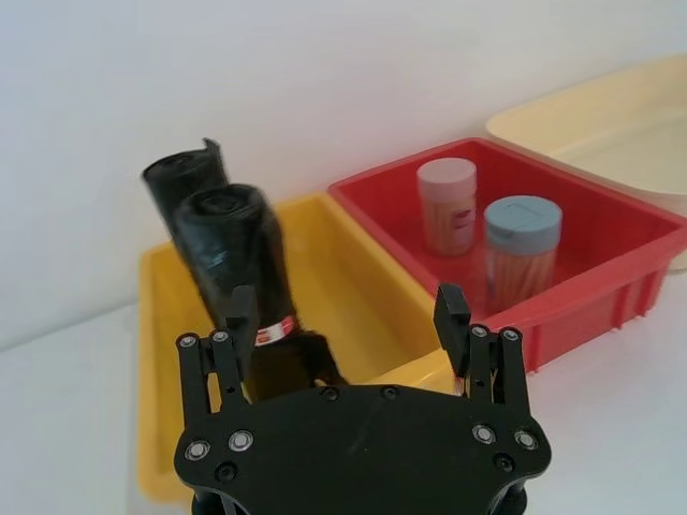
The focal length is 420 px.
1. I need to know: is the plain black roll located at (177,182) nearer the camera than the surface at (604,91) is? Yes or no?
yes
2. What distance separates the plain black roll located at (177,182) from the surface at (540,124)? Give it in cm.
45.9 centimetres
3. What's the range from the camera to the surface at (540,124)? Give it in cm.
52.5 centimetres
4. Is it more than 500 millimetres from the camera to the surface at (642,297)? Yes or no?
no
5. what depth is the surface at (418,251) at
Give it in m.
0.441 metres
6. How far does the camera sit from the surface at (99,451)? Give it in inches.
12.5 inches
